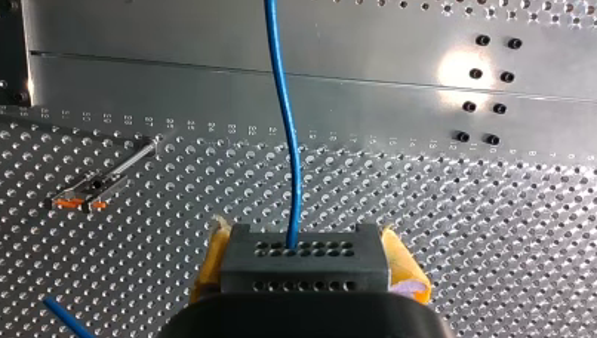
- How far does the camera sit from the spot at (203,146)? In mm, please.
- That's 443 mm.
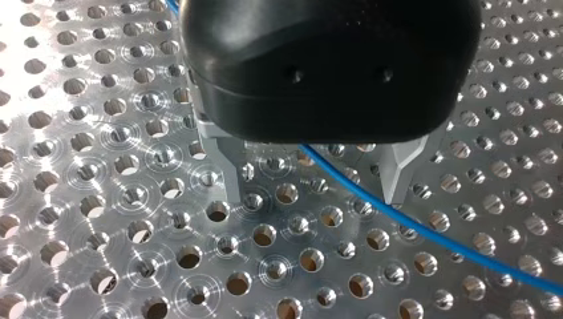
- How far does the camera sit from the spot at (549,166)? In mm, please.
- That's 189 mm.
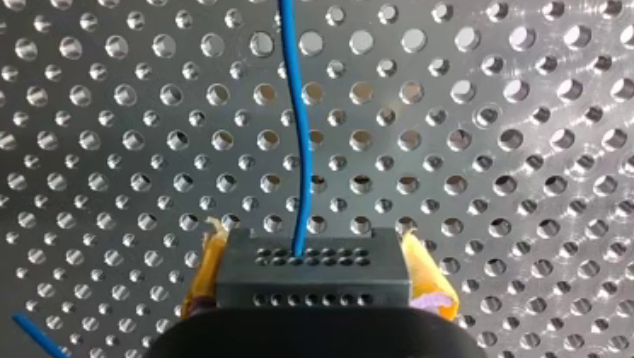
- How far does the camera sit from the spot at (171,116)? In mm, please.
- That's 220 mm.
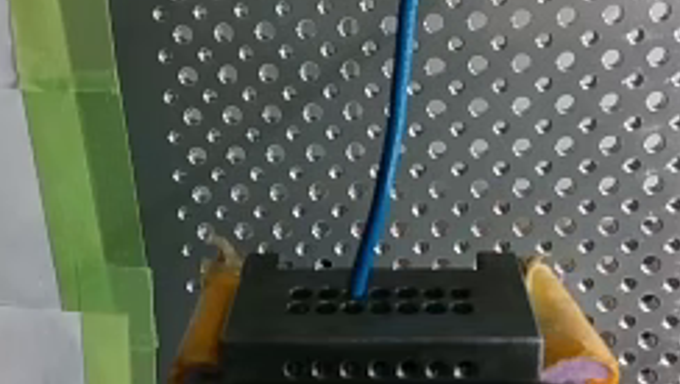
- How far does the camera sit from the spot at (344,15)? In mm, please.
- That's 389 mm.
